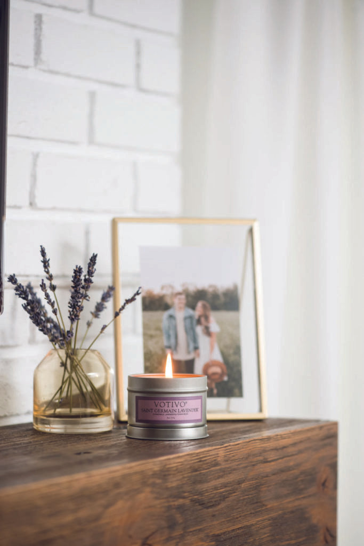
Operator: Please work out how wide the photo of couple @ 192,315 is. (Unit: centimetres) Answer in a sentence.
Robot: For the photo of couple @ 192,315, the width is 9.7 centimetres.
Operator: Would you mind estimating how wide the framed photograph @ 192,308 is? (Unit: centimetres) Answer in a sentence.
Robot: The estimated width of the framed photograph @ 192,308 is 15.3 centimetres.
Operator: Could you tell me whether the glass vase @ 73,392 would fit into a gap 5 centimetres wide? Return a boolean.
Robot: False
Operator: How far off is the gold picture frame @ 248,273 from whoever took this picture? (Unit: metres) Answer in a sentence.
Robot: The gold picture frame @ 248,273 appears at a camera distance of 0.931 metres.
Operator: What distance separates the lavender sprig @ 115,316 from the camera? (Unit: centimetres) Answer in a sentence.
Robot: The estimated depth of the lavender sprig @ 115,316 from the camera is 84.7 centimetres.
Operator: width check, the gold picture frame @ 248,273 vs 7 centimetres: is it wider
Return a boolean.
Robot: True
